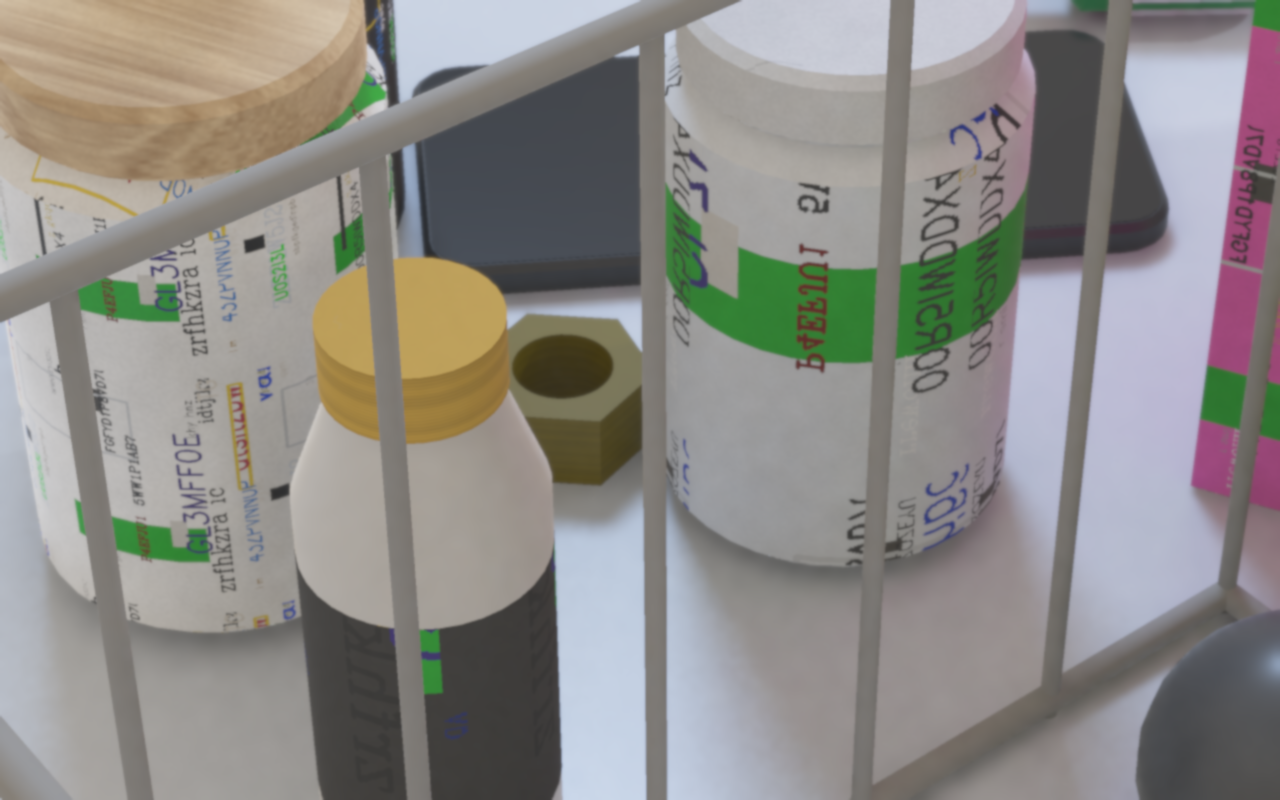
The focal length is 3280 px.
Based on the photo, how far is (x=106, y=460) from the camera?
58.6 cm

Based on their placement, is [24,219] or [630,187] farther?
[630,187]

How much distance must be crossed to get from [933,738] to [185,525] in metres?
0.140

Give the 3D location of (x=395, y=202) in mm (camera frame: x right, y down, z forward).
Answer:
(-53, -43, 708)

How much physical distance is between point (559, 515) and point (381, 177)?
22.9 centimetres

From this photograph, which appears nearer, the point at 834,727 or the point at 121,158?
the point at 121,158

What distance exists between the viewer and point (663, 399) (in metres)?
0.479

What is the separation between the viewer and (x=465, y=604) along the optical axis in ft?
1.698

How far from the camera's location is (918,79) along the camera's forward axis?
21.89 inches

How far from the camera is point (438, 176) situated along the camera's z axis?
2.342 feet

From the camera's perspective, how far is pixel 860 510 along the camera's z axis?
612 millimetres

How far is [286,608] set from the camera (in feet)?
1.997

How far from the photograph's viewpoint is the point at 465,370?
1.630 ft

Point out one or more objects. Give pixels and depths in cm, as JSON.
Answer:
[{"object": "nut", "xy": [578, 393], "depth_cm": 66.7}, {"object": "bottle", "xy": [456, 543], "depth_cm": 51.1}]

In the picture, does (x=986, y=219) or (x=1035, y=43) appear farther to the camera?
(x=1035, y=43)

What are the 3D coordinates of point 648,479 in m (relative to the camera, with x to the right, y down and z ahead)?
(0.001, 0.012, 0.488)

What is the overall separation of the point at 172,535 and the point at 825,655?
12.3cm

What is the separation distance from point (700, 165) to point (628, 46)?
14.4 cm
